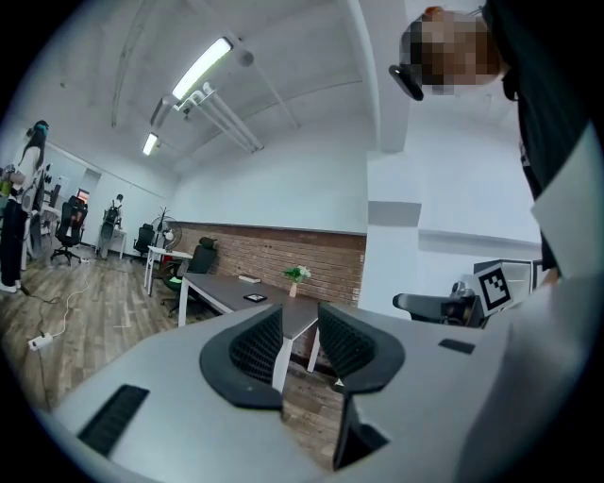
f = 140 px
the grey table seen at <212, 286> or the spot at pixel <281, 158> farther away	The spot at pixel <281, 158>
